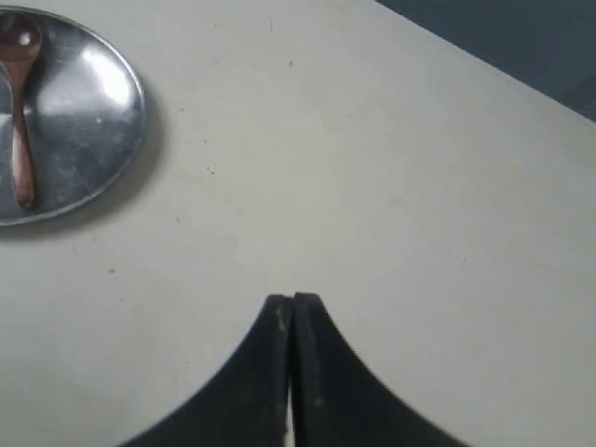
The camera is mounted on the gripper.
Need the farther of pixel (60,225) and pixel (510,68) from the camera. Return JSON.
Answer:
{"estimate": "pixel (510,68)"}
If you measured from the camera, would pixel (126,365) or pixel (245,227) be closer? Return JSON.
Answer:
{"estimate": "pixel (126,365)"}
distance from camera to pixel (199,189)? Measure in cm. Return JSON.
Answer:
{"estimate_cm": 39.7}
How far off is pixel (217,58) from whoever took this picture? Measure in cm. Return JSON.
Answer:
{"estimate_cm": 47.2}
distance camera pixel (165,195)
Measure in cm. Return JSON.
Answer:
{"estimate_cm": 38.3}
How far is pixel (510,68) located from pixel (217,58)? Measure in cm. Return JSON.
Answer:
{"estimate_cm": 66.6}
I'd like to know the distance between pixel (165,195) and pixel (60,225). Measure in cm. Return JSON.
Answer:
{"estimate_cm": 8.0}
